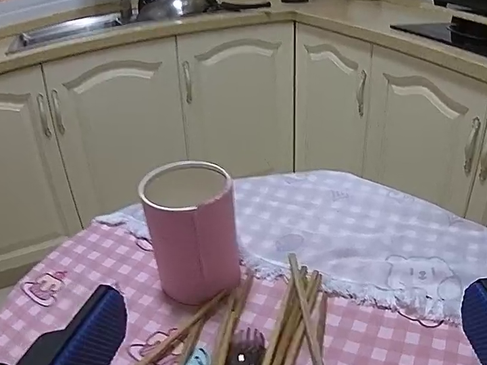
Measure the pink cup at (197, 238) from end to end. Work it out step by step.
Actual span ≈ 12.7 cm
Edges: (179, 162), (212, 296)
Apparent span = √((212 − 179)² + (296 − 162)²) = 138 px
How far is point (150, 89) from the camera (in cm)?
124.2
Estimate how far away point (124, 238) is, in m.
0.448
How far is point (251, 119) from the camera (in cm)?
149.7
